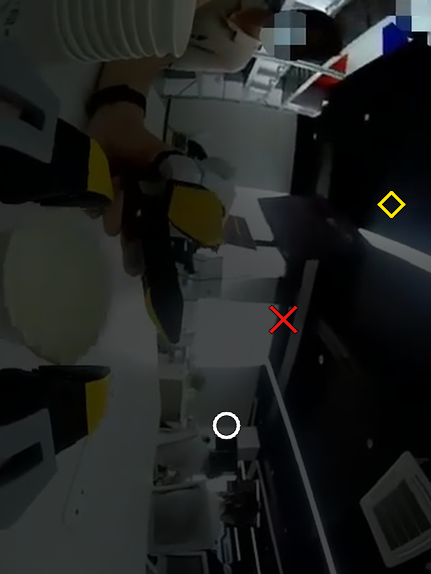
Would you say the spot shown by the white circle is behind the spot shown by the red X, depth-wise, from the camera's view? Yes
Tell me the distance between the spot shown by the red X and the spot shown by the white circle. Around 3.48m
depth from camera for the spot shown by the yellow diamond Around 2.22m
